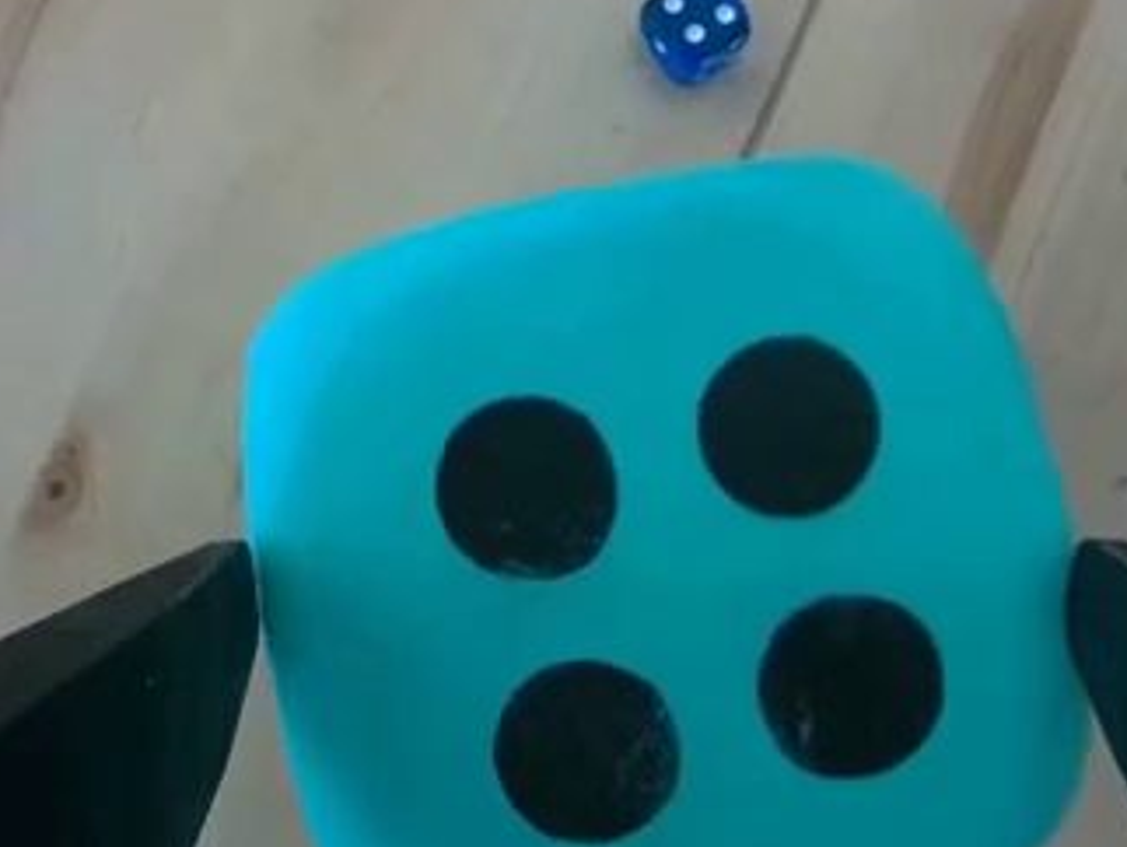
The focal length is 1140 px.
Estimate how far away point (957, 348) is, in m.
0.114
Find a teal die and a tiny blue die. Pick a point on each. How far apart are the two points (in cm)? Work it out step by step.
Teal die: pixel (663, 526), depth ≈ 11.2 cm
Tiny blue die: pixel (691, 12), depth ≈ 17.9 cm
Offset across the image ≈ 7.4 cm
Depth offset = 17.9 - 11.2 = 6.7 cm
Straight-line distance = √(offset across the image² + depth offset²) = √(7.4² + 6.7²) = 10.0 cm
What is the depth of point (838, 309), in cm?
11.4
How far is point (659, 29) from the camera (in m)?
0.181
